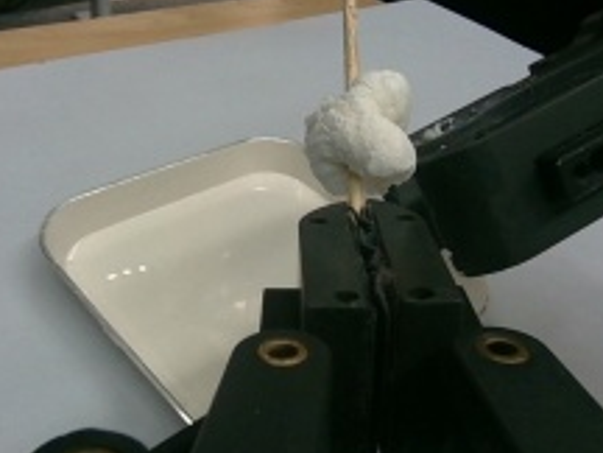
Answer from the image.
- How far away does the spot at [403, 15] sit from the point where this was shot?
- 22.4 inches
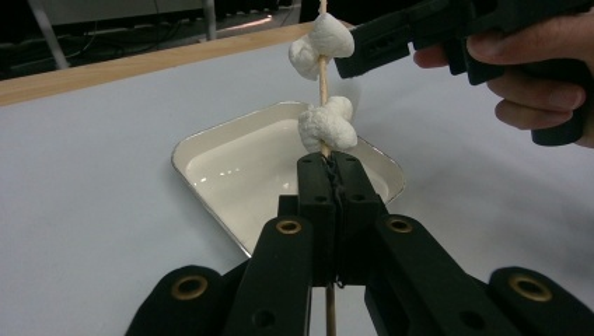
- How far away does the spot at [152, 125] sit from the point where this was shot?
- 11.5 inches
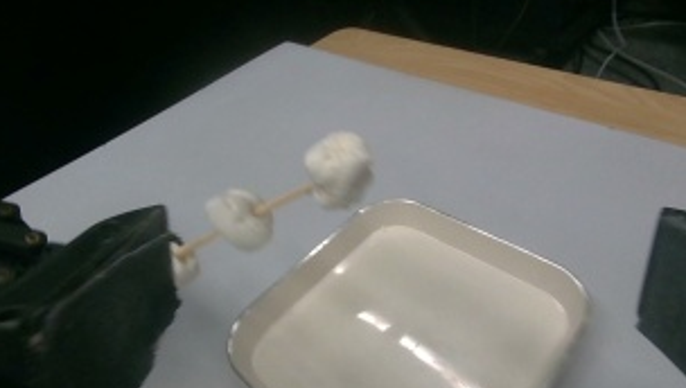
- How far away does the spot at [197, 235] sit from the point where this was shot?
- 14.4 inches
